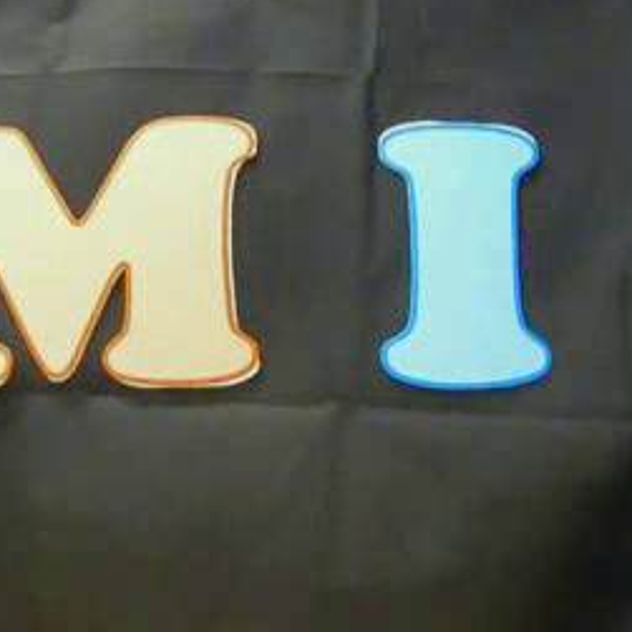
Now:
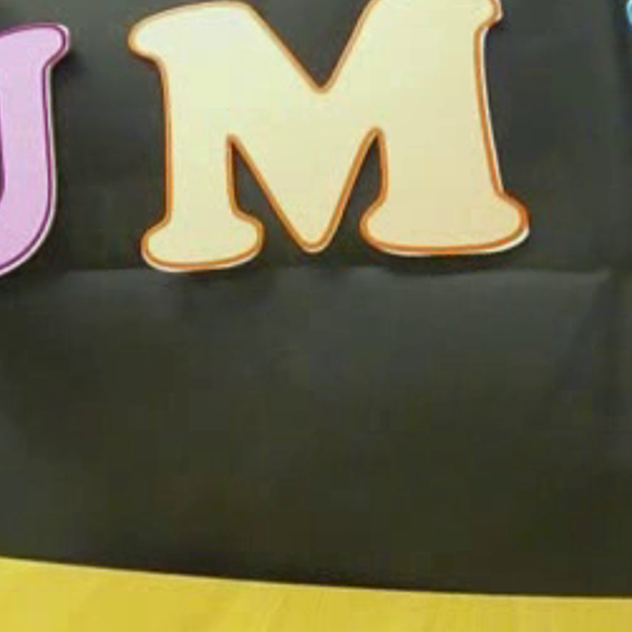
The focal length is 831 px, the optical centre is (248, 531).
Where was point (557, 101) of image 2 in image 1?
[299, 237]
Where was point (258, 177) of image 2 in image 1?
[11, 305]
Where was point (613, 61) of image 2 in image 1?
[358, 197]
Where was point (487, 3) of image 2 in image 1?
[244, 139]
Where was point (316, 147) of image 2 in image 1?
[67, 278]
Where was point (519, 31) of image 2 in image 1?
[272, 166]
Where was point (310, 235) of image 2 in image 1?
[55, 365]
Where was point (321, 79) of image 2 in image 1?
[78, 211]
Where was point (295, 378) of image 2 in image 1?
[33, 499]
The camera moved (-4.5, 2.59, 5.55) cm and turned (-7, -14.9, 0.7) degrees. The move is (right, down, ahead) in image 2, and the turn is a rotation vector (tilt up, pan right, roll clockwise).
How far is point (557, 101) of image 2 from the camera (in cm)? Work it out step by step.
Same point in image 1: (299, 237)
Lens distortion: too large to triangulate
Depth by eye ≈ 59.6 cm
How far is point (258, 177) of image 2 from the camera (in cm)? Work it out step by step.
Same point in image 1: (11, 305)
Lens distortion: too large to triangulate
Depth by eye ≈ 68.9 cm
